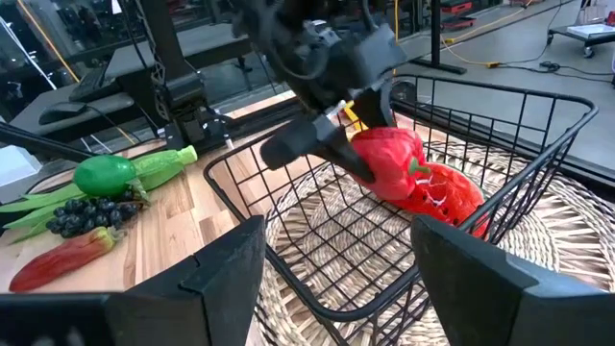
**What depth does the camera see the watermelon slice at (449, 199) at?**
I'd estimate 32.2cm.

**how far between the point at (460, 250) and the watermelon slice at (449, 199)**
Somewhere around 26.7cm.

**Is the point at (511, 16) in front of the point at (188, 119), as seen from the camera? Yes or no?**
no

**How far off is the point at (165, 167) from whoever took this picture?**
About 53.8cm from the camera.

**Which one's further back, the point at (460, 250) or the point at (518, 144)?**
The point at (518, 144), by depth.

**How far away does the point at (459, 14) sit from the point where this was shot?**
About 393.8cm.

